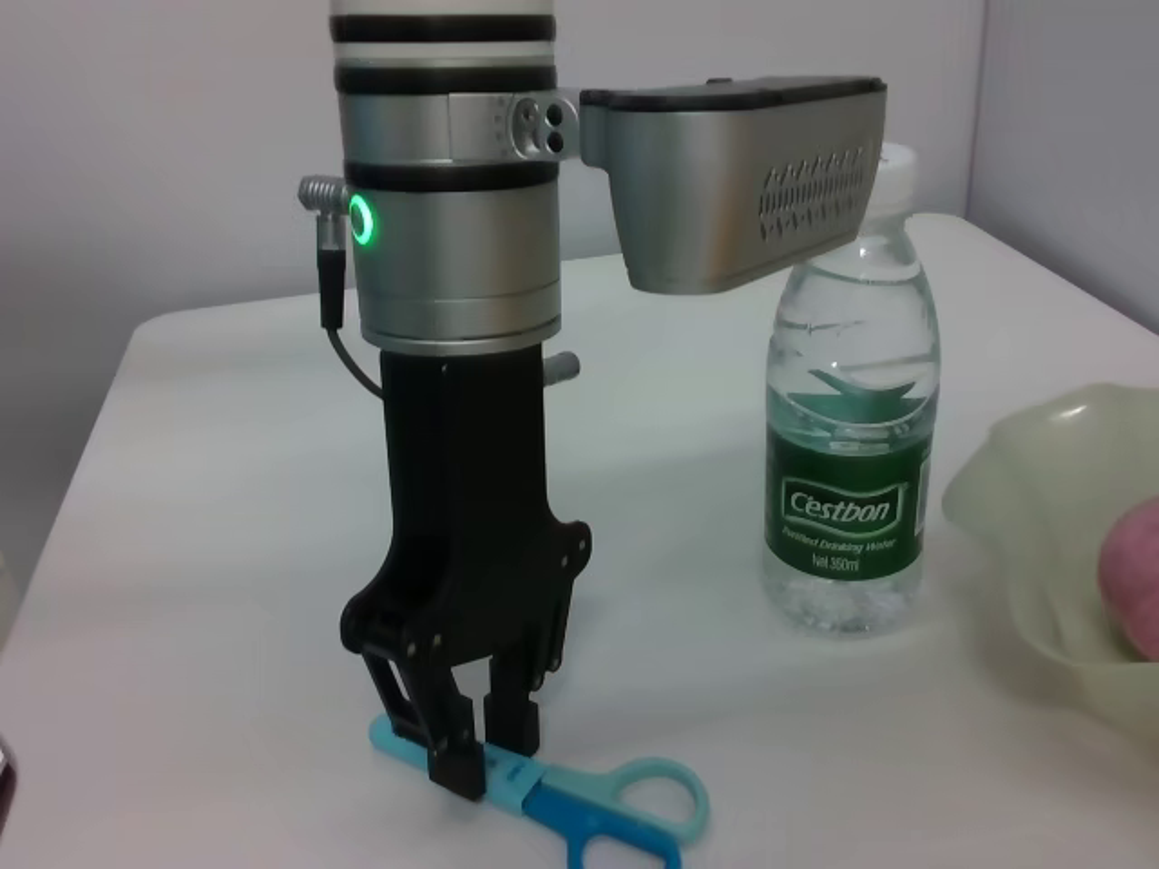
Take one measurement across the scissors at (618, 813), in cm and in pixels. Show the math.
Real size ≈ 6.9 cm
Endpoints: (490, 803), (707, 821)
Size in pixels = √((707 - 490)² + (821 - 803)²) = 218 px
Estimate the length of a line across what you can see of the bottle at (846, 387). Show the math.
Real size ≈ 5.8 cm
Endpoints: (766, 386), (938, 390)
Size in pixels = √((938 - 766)² + (390 - 386)²) = 172 px
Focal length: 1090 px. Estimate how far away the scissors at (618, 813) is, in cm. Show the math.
Distance from the camera = focal length × real size / size in pixels = 1090 × 6.9 / 218 = 34.5 cm
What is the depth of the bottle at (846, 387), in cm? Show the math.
Distance from the camera = focal length × real size / size in pixels = 1090 × 5.8 / 172 = 36.8 cm
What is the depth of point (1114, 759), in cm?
35.8
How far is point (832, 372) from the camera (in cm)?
36.9
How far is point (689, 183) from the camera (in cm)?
25.6
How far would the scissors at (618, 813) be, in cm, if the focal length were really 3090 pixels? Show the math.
Distance from the camera = focal length × real size / size in pixels = 3090 × 6.9 / 218 = 97.8 cm
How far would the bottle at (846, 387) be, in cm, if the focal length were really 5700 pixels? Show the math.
Distance from the camera = focal length × real size / size in pixels = 5700 × 5.8 / 172 = 192.2 cm
